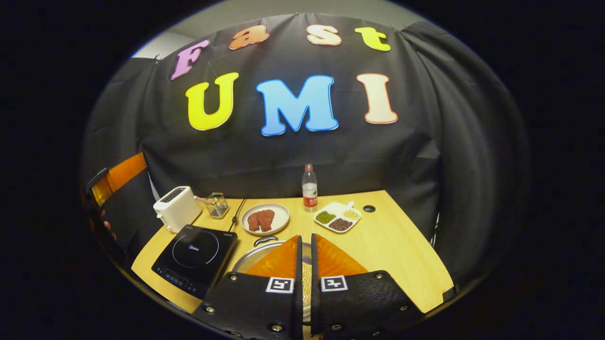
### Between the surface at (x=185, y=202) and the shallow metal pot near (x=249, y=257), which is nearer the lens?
The shallow metal pot near (x=249, y=257)

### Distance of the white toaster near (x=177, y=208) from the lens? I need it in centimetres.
45.8 centimetres

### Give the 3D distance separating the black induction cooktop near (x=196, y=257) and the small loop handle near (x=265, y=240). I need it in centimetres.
24.5 centimetres

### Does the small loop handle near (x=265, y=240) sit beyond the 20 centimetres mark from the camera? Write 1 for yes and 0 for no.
1

